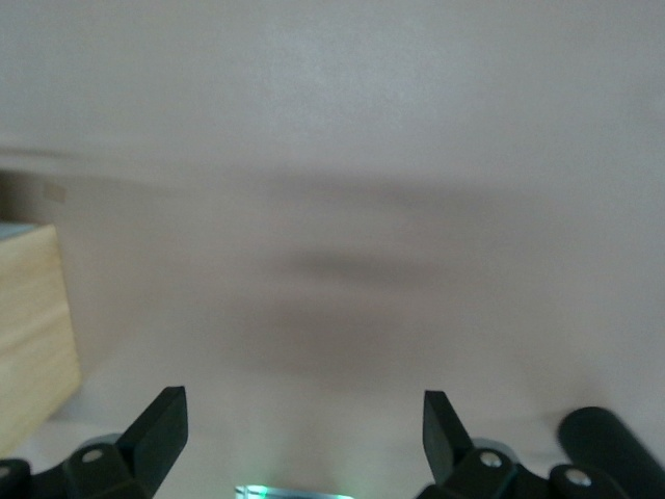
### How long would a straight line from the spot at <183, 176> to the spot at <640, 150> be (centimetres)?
56.1 centimetres

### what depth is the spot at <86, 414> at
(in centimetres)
63.4 centimetres

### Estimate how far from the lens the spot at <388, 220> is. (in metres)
0.517 metres

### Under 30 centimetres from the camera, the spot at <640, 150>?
no

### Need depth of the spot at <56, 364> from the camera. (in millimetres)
559 millimetres

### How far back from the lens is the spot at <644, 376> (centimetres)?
56.8 centimetres

